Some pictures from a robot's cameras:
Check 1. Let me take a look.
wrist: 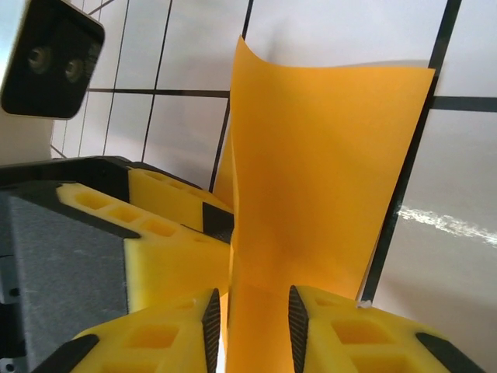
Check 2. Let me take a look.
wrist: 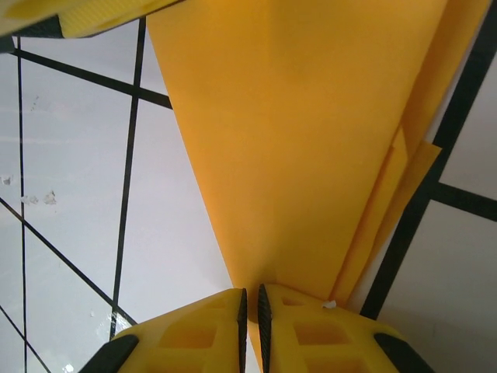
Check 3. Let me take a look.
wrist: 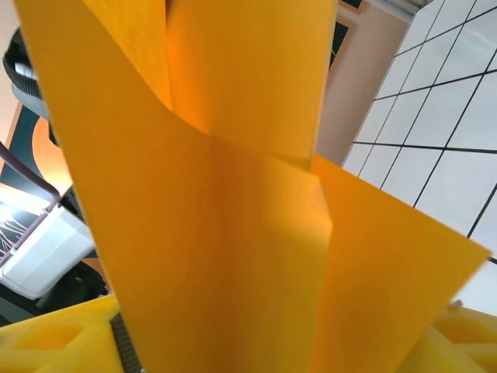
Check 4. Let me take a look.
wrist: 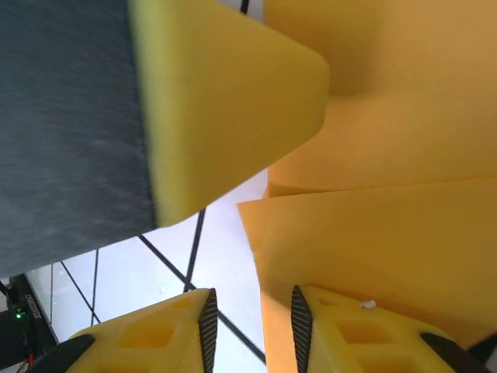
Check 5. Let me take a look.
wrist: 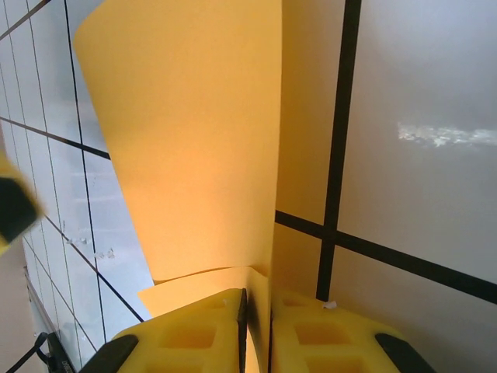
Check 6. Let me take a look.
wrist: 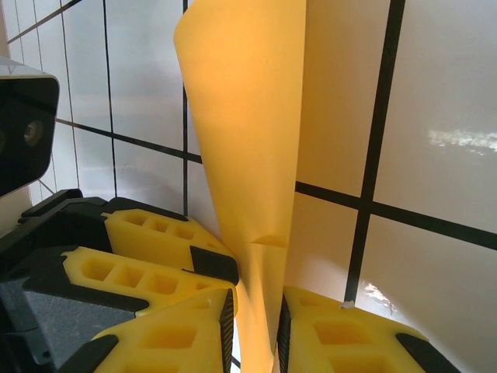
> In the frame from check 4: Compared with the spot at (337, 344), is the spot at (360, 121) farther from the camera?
Yep.
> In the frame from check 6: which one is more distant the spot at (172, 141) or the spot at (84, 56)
The spot at (84, 56) is deeper.
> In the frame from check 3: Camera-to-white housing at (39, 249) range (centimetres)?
The camera is 32.1 centimetres from the white housing at (39, 249).
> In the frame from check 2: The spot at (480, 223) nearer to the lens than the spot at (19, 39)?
Yep.
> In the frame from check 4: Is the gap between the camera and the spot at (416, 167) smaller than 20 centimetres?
Yep.
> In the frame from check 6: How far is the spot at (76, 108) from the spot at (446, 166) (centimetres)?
approx 30.2 centimetres
